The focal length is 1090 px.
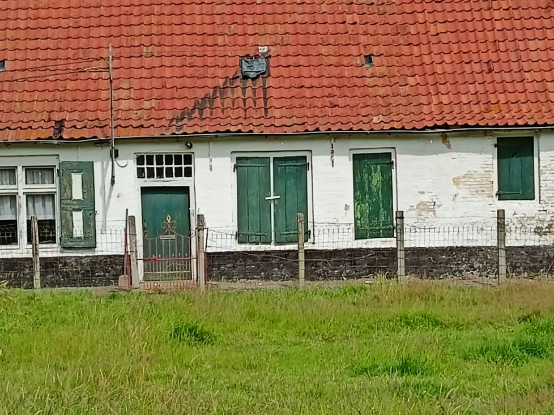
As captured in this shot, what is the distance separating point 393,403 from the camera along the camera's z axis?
884cm

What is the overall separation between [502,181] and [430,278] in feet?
7.47

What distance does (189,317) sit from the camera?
43.9 feet

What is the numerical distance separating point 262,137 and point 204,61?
2342 mm

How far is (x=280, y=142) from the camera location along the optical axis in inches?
783

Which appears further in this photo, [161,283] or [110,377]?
[161,283]

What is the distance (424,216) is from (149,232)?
499cm

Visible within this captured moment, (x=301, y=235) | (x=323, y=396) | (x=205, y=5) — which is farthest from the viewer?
(x=205, y=5)

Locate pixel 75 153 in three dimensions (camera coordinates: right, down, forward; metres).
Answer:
(-3.62, -0.97, 19.81)

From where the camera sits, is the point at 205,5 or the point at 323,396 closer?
the point at 323,396

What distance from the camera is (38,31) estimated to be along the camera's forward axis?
71.2ft

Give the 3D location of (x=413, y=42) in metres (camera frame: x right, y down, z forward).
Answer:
(2.68, -3.26, 21.40)

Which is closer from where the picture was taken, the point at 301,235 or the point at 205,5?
the point at 301,235

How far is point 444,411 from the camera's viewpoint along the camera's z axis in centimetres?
867

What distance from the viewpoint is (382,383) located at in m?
9.90

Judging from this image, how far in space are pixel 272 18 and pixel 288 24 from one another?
37 centimetres

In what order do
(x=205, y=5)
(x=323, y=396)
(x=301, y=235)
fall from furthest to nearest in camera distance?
(x=205, y=5)
(x=301, y=235)
(x=323, y=396)

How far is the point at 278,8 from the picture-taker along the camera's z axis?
2221cm

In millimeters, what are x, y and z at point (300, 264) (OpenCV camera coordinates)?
(393, 951, 18154)

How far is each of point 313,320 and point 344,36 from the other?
952 cm

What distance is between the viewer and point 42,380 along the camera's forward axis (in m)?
9.61

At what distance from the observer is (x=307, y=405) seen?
8974 millimetres

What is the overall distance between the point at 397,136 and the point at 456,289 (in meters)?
4.83
